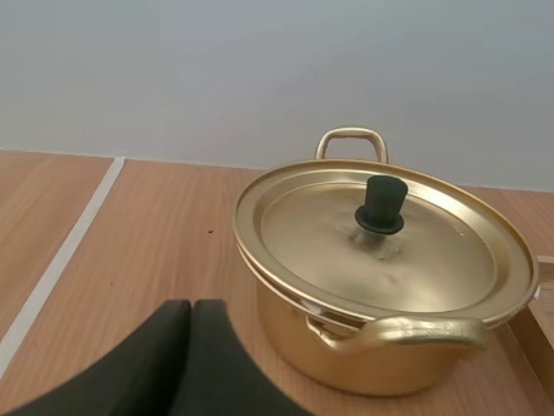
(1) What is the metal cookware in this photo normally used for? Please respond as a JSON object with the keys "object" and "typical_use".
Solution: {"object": "pot", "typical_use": "cooking food, such as soups, stews or noodles, on a stove"}
(2) how far away is the spot at pixel <307, 129> from the camera in this shot
In centimeters, please.
Solution: 48.1 centimeters
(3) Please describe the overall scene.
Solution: A gold-coloured metal pot with two side handles and a matching lid stands on a wood-grain surface. A white stripe runs along the surface to the left, and a plain, pale grey-blue background rises behind it. Dark gripper fingers are visible at the bottom of the view.
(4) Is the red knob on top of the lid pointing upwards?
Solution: The knob on top of the lid does point upwards, but it is black rather than red.
